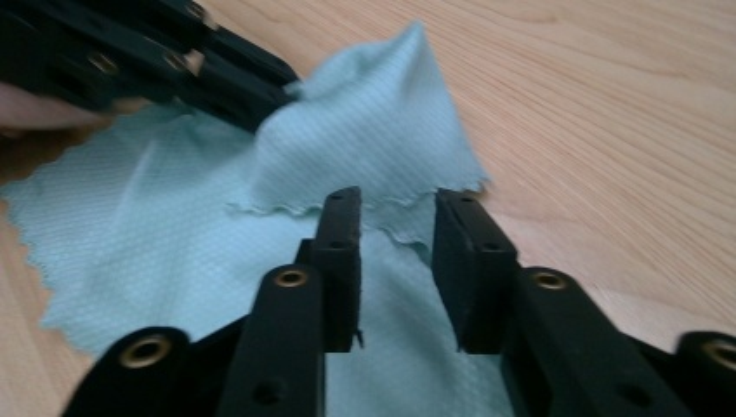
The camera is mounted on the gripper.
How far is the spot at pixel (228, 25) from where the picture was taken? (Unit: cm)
22.3cm

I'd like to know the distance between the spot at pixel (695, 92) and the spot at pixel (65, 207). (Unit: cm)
28.4cm

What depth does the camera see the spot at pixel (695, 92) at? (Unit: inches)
6.5in

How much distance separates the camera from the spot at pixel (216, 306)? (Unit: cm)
12.7cm

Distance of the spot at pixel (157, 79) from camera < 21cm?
yes

